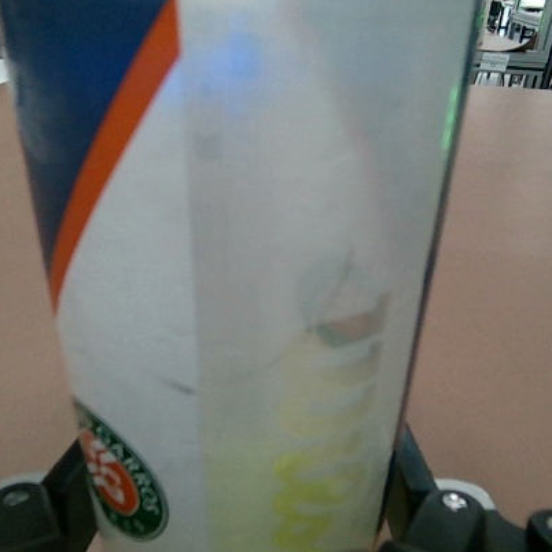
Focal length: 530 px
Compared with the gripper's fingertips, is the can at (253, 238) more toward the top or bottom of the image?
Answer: Top.
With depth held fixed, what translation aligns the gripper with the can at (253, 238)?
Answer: Right: 0.6 cm, then up: 7.3 cm.
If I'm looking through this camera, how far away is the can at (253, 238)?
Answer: 7.0 cm.
